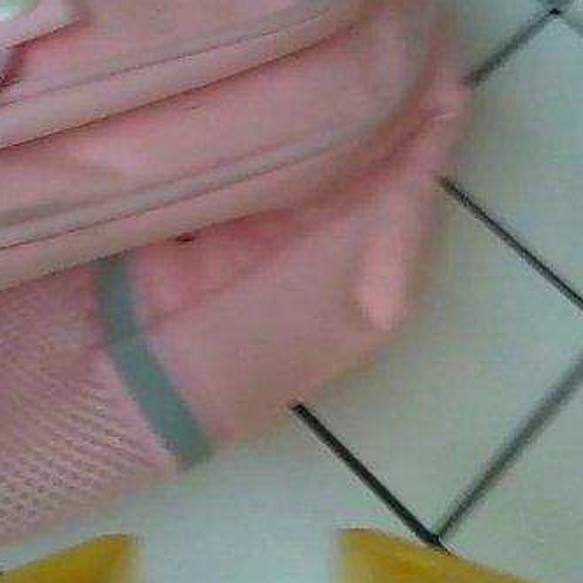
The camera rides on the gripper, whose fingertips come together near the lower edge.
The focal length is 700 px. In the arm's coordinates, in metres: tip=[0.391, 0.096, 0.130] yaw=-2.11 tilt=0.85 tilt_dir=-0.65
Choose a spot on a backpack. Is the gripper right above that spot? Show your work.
Backpack: pixel (99, 94)
Spot straight below the gripper: (184, 581)
Gap right in the image ≈ -0.025 m
Gap up in the image ≈ 0.104 m
Image right, in the arm's axes = (cos(yaw), sin(yaw)) = (cos(-2.11), sin(-2.11)) = (-0.513, -0.858)
Image up, in the arm's axes = (-sin(yaw), cos(yaw)) = (0.858, -0.513)
Move = gap right · image right + gap up · image up = -0.025 · (-0.513, -0.858) + 0.104 · (0.858, -0.513) = (0.102, -0.032) m
New position = tip + move = (0.391, 0.096) + (0.102, -0.032) = (0.493, 0.064) m
Distance to move = √(0.102² + (-0.032)²) = 0.107 m
Lined up (within 0.02 m)? 0.107 ≥ 0.02, so no
